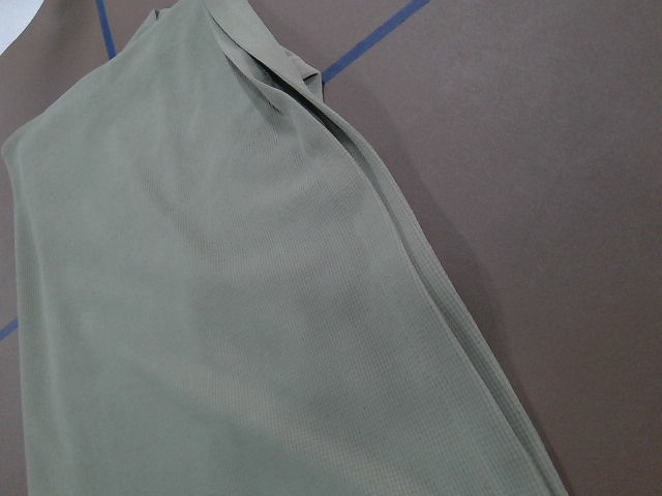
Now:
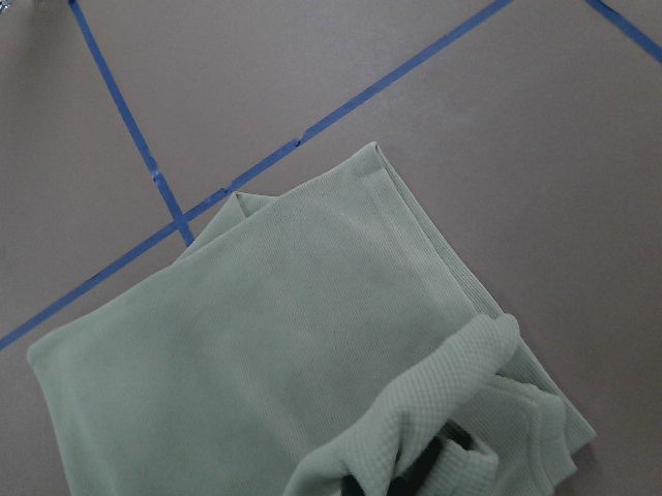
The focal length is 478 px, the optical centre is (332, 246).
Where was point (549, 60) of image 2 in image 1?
out of view
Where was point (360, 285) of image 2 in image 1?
[317, 297]
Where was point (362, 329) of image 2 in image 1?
[313, 354]
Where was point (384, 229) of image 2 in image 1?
[353, 225]
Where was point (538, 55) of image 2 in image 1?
out of view
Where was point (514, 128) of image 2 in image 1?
[540, 81]
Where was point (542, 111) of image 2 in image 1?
[584, 52]
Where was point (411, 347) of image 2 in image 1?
[367, 386]
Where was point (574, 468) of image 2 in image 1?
out of view
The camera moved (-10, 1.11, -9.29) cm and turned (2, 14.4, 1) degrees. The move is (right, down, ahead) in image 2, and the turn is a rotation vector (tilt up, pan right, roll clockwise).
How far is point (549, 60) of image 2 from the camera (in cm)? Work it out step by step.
In image 1: out of view, so can't triangulate
Estimated depth: about 38.5 cm
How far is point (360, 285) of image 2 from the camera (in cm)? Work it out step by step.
In image 1: (317, 297)
Lens distortion: small
With the camera's turn undone = (317, 297) rotated by (-2, -14.4, -1) degrees = (194, 318)
Shift in x = 194 - 360 = -166 px
Pixels from centre = 194 - 332 = -138 px
Depth = (focal length * move right - pixels from centre * move ahead) / shift = (478 * (-10) - (-138) * (-9.29)) / (-166) = (-4780 - 1282.02) / (-166) = -6062.02 / (-166) = 36.5 cm
